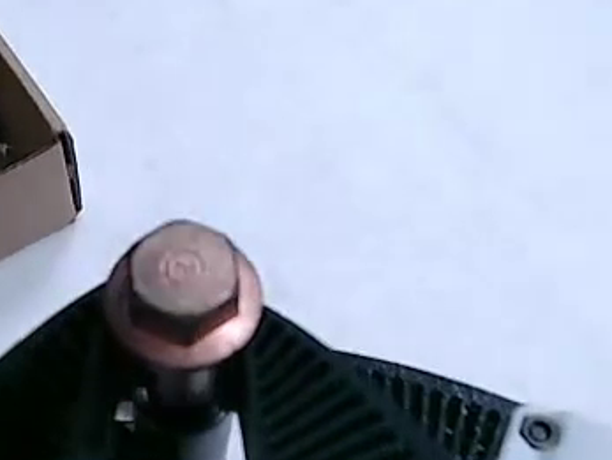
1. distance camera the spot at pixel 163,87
about 12.5 inches
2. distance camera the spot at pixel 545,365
about 11.4 inches
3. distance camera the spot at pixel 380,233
about 11.9 inches
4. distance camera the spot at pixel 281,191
about 12.0 inches
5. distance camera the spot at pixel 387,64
about 13.5 inches
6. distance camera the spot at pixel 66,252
about 11.0 inches
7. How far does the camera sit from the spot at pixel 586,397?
about 11.3 inches
